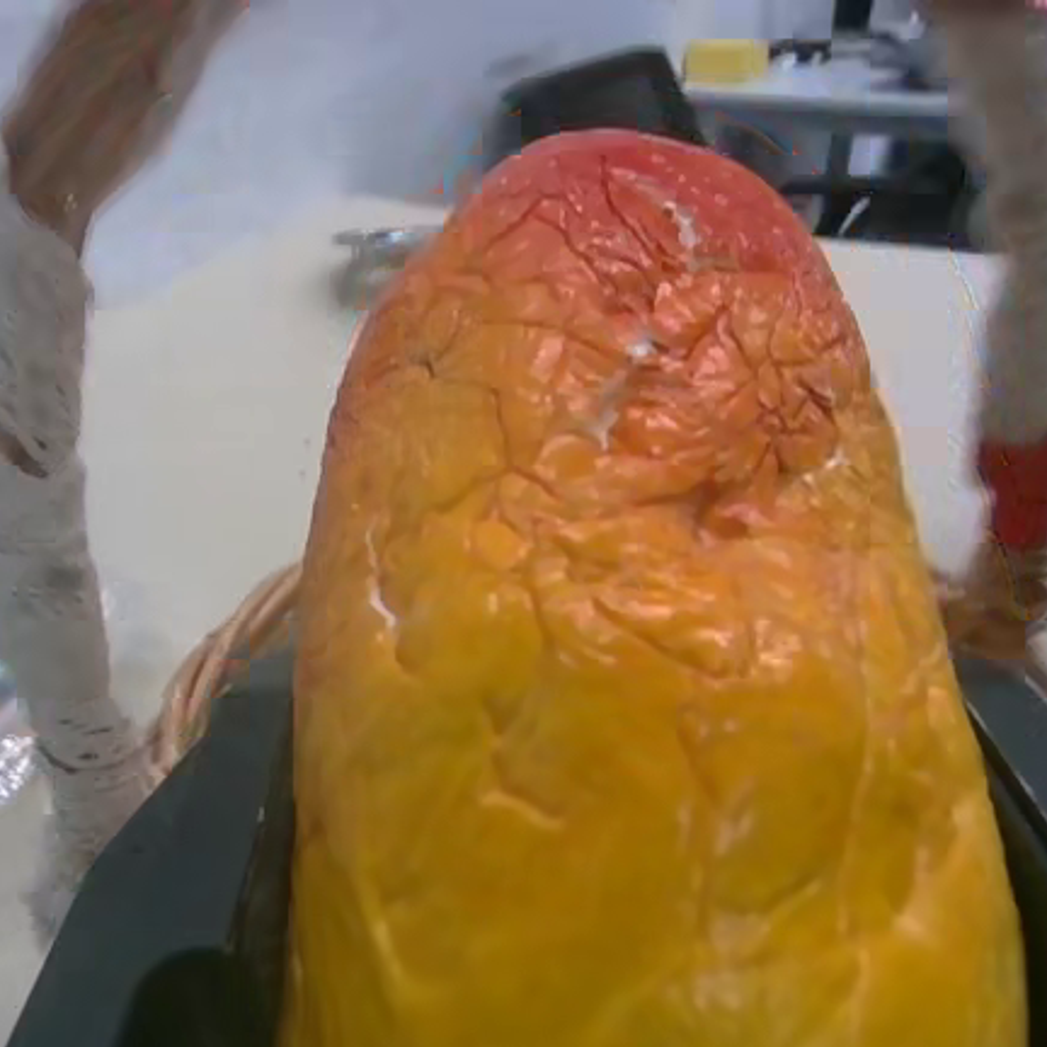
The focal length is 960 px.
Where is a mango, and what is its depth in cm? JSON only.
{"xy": [653, 701], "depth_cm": 5.6}
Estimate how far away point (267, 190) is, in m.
0.839
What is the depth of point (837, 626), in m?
0.061
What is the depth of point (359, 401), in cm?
7.5
